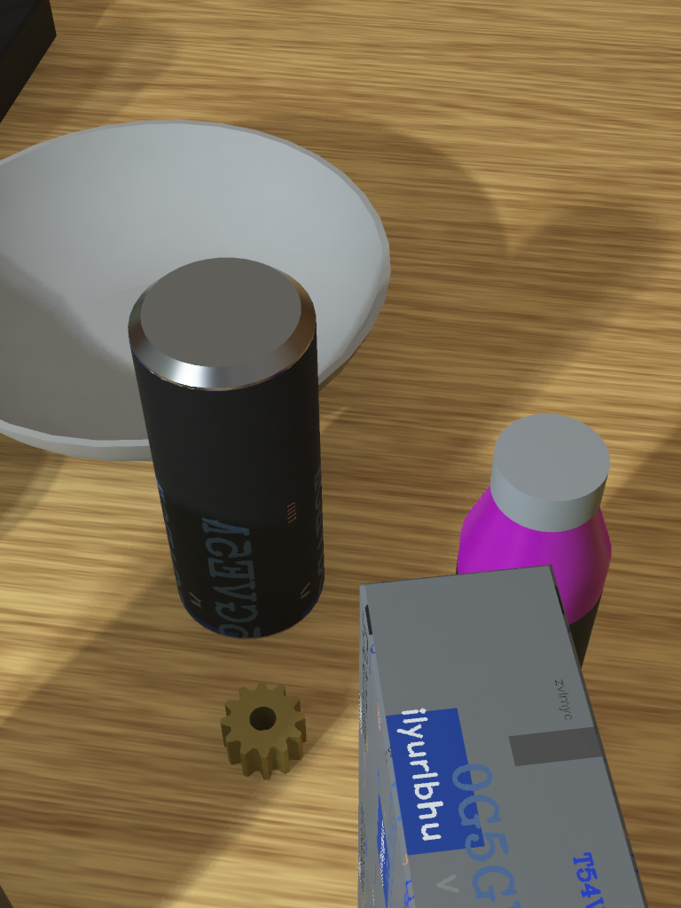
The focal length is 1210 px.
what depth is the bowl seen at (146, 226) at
Roughly 21.7 inches.
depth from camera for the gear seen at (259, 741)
Roughly 15.1 inches.
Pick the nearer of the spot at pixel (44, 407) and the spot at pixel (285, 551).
The spot at pixel (285, 551).
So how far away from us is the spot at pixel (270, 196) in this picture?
Roughly 21.3 inches.
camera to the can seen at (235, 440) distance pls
Roughly 13.4 inches.
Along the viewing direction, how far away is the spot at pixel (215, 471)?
Roughly 13.8 inches.
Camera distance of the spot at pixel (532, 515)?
Roughly 12.3 inches.
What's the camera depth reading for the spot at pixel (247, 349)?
Roughly 12.9 inches.
